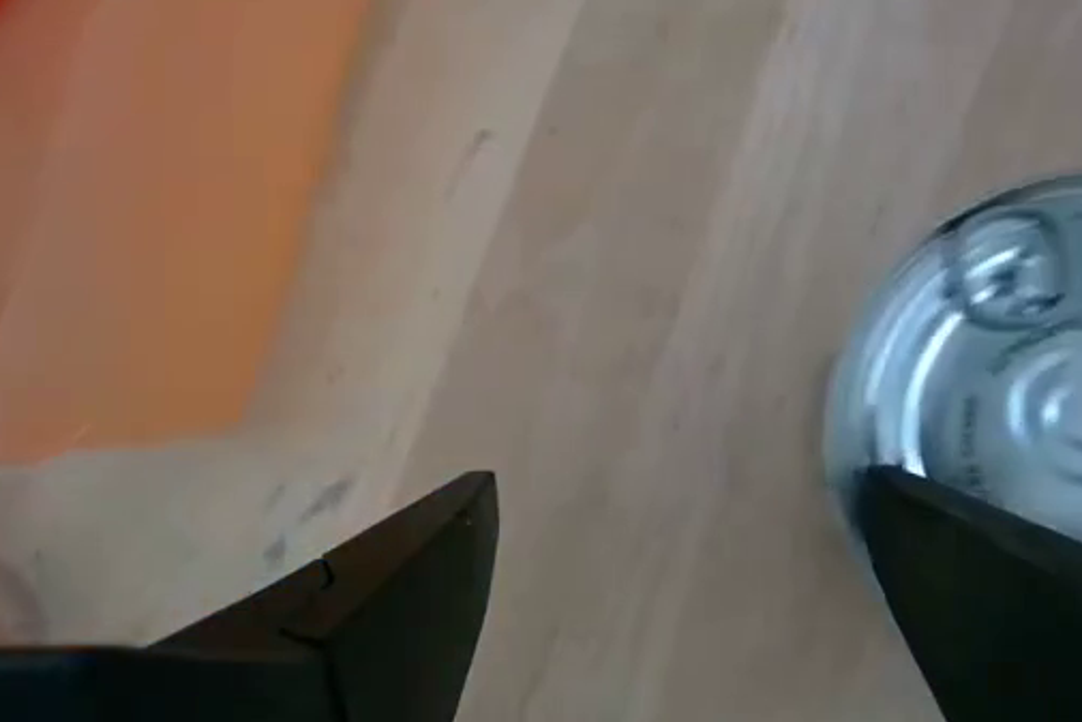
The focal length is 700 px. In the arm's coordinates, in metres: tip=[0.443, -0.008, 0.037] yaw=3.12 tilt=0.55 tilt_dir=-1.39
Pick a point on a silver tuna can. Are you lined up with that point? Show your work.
Silver tuna can: pixel (1065, 371)
Where the gripper would land: (688, 493)
Offset right in the image ≈ 0.061 m
Offset up in the image ≈ 0.017 m
Image right, in the arm's axes = (cos(yaw), sin(yaw)) = (cos(3.12), sin(3.12)) = (-1.000, 0.022)
Image up, in the arm's axes = (-sin(yaw), cos(yaw)) = (-0.022, -1.000)
Move = offset right · image right + offset up · image up = 0.061 · (-1.000, 0.022) + 0.017 · (-0.022, -1.000) = (-0.061, -0.016) m
Target = tip + move = (0.443, -0.008) + (-0.061, -0.016) = (0.382, -0.024) m
Length of the move = √((-0.061)² + (-0.016)²) = 0.063 m
Lined up (within 0.02 m)? 0.063 ≥ 0.02, so no
